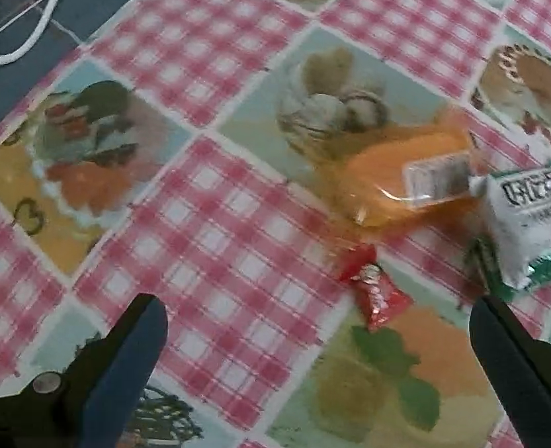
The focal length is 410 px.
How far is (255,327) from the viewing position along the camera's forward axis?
207mm

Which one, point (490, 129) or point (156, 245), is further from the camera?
point (490, 129)

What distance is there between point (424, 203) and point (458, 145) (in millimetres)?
39

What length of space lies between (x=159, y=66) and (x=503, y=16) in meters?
0.29

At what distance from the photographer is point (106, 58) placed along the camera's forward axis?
261 millimetres

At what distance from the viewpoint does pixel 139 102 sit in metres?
0.25

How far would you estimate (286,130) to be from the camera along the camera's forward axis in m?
0.25

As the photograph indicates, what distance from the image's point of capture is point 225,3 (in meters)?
0.28

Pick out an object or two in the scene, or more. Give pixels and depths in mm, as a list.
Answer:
- orange packet [403, 178]: 193 mm
- green-and-white packet [543, 222]: 176 mm
- small red candy [375, 290]: 201 mm

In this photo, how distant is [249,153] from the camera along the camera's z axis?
0.24 m

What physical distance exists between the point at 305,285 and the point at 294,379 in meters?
0.05

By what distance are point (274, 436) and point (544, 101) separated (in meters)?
0.31

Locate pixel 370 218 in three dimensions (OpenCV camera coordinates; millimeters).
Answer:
(46, -2, 193)

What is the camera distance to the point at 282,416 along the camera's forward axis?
192 millimetres

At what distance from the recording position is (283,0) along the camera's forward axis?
0.933ft

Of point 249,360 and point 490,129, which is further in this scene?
point 490,129

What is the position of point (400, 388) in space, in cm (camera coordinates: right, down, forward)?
(6.4, 8.9, 19.7)

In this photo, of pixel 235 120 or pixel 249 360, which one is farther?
pixel 235 120
